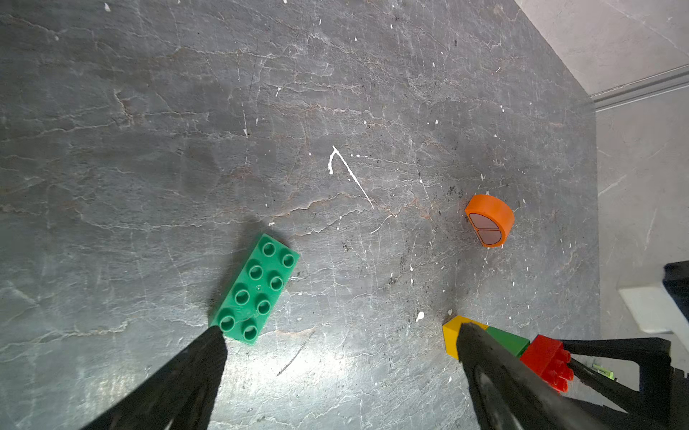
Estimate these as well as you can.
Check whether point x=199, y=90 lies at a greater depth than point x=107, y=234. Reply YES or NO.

YES

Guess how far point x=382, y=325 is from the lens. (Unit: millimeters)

~239 mm

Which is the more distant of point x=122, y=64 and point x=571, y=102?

point x=571, y=102

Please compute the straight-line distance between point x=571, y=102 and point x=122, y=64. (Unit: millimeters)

~794 mm

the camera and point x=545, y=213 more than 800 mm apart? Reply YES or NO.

NO

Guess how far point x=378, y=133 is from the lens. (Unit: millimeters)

~250 mm

